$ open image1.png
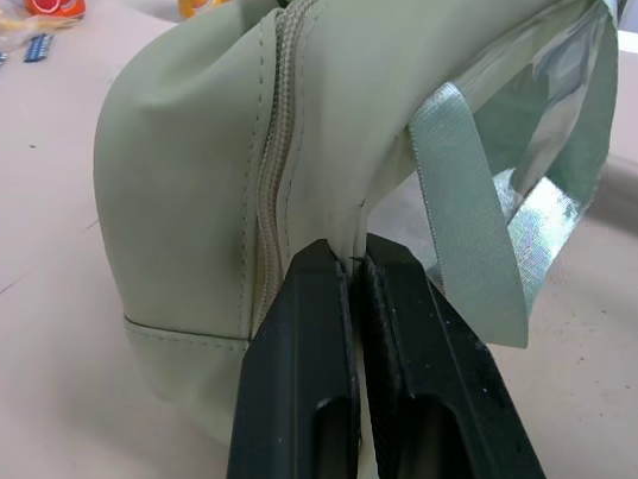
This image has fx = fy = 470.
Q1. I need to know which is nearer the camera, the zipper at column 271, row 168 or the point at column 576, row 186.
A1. The zipper at column 271, row 168.

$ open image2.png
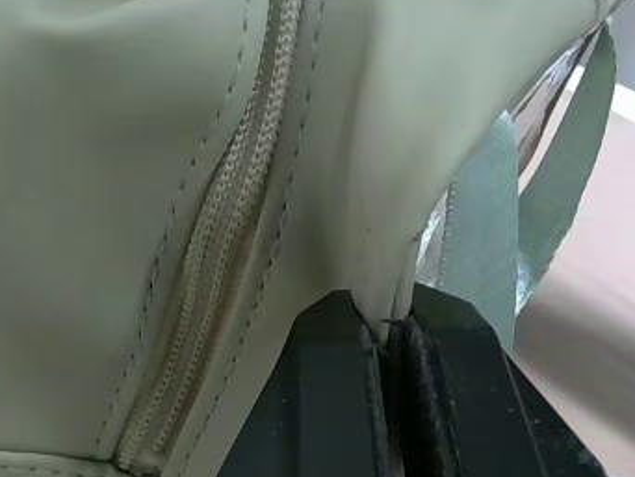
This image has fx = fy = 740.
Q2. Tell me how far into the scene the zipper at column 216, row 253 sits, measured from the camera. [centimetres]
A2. Approx. 10.9 cm.

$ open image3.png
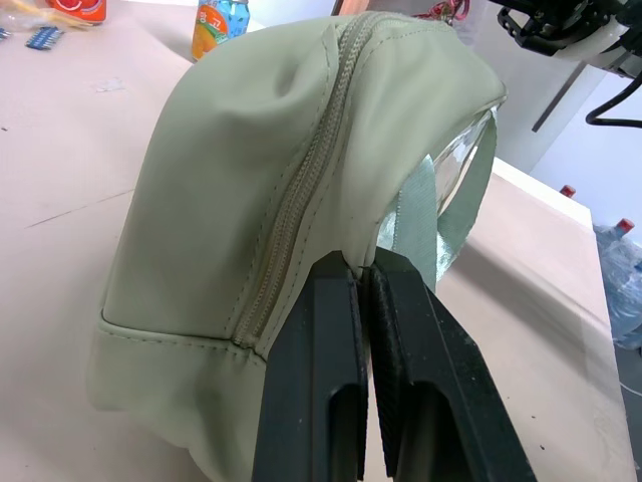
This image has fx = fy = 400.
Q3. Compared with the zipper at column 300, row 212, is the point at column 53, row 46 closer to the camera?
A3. No.

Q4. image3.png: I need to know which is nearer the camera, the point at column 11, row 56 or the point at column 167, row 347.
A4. The point at column 167, row 347.

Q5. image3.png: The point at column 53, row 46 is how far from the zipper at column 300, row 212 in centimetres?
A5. Approx. 44.2 cm.

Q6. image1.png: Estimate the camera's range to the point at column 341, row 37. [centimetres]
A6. Approx. 9.8 cm.

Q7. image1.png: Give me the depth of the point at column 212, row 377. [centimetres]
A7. Approx. 13.6 cm.

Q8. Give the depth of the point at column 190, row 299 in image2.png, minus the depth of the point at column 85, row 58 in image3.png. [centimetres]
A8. -29.4 cm.

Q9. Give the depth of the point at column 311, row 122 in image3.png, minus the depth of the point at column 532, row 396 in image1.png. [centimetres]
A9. -10.1 cm.

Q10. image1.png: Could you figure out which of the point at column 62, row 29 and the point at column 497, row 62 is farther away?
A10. The point at column 62, row 29.

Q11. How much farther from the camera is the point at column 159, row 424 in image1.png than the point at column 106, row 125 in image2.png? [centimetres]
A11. 7.6 cm.

